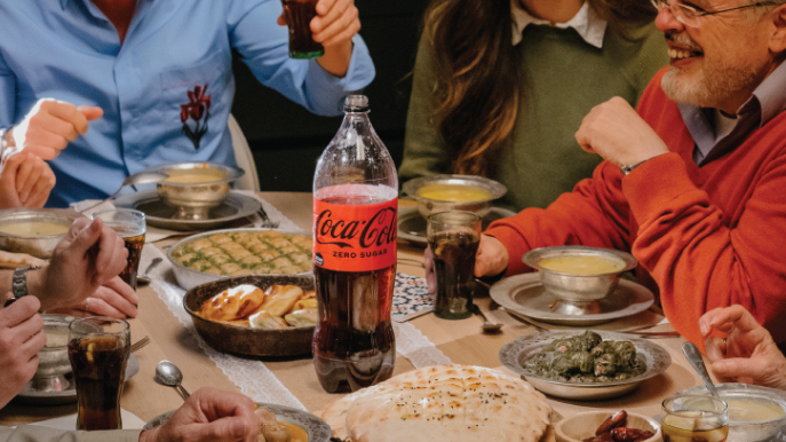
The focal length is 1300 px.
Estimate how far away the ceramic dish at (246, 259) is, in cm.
244.9
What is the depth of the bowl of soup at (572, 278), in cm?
224.4
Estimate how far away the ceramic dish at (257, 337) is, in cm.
204.1
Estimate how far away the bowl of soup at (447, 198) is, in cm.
267.6
